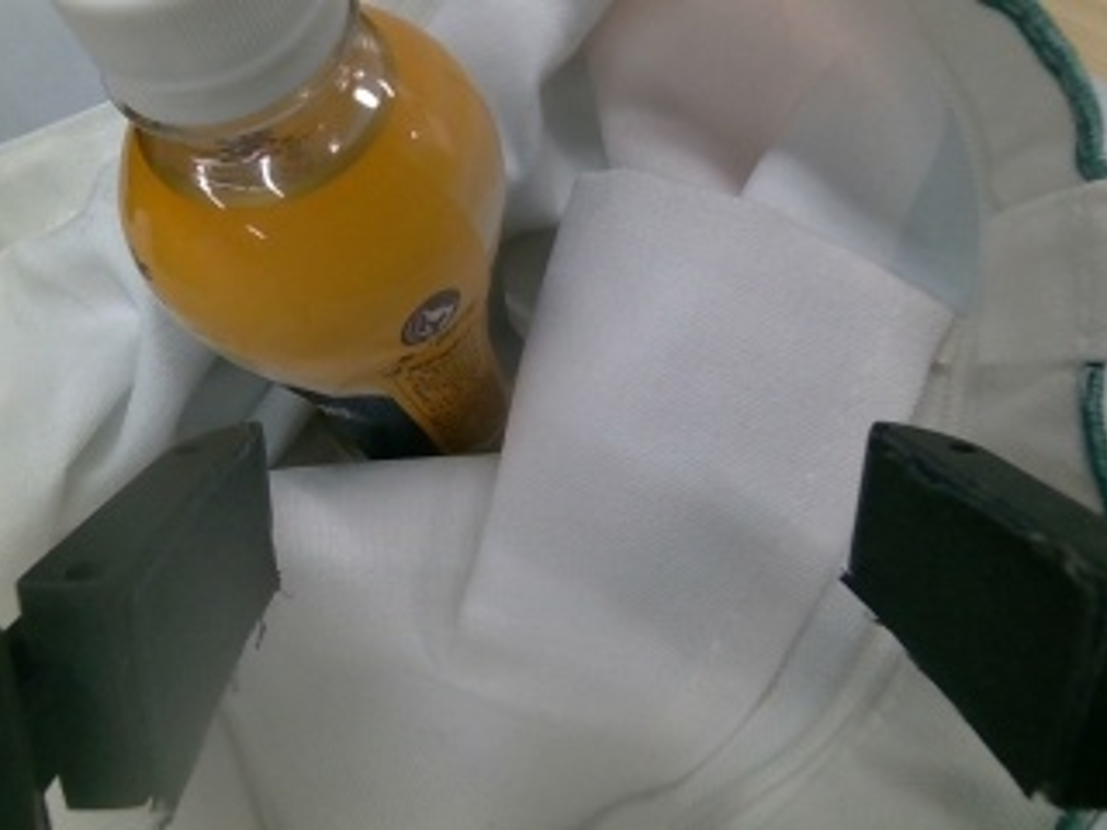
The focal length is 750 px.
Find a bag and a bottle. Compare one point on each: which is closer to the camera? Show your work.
Bag: pixel (835, 243), depth: about 13.3 cm
Bottle: pixel (313, 160), depth: about 9.4 cm
Compare the depths: 9.4 < 13.3
Answer: bottle
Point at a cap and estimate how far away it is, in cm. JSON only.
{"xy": [198, 60], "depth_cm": 7.7}
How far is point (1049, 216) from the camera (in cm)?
10.3
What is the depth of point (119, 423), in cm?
16.9
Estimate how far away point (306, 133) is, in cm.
9.1
